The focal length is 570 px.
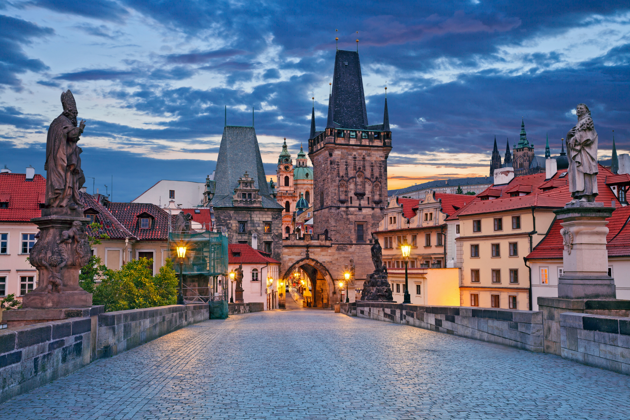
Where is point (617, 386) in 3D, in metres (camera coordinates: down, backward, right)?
(2.31, -7.41, 3.97)

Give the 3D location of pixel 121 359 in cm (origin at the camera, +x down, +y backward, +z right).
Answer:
(260, -988, -337)

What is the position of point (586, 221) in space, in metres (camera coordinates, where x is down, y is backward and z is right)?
(0.21, -10.06, 4.82)

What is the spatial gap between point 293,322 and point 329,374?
44.2 feet

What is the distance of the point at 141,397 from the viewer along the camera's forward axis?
691cm

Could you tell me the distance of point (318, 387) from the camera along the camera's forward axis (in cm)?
756

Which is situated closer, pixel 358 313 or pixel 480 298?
pixel 358 313

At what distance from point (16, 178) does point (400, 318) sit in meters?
30.6

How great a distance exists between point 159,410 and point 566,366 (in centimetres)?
629

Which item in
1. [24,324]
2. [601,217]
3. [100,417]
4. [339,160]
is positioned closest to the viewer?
[100,417]

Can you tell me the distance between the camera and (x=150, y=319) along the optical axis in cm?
1326

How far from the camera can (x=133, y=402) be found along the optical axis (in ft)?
21.8

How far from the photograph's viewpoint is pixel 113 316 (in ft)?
33.2

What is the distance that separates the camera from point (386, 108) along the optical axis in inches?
2982

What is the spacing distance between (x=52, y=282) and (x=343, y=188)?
205 ft

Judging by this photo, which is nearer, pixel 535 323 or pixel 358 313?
pixel 535 323

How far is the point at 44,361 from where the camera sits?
735cm

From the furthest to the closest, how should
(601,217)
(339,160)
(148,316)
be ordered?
(339,160)
(148,316)
(601,217)

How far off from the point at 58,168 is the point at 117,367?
330 centimetres

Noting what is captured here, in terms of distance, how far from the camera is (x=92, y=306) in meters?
9.19

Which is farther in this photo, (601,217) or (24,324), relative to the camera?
(601,217)

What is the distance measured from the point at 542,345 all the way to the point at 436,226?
39.4m

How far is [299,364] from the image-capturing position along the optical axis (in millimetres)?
9609
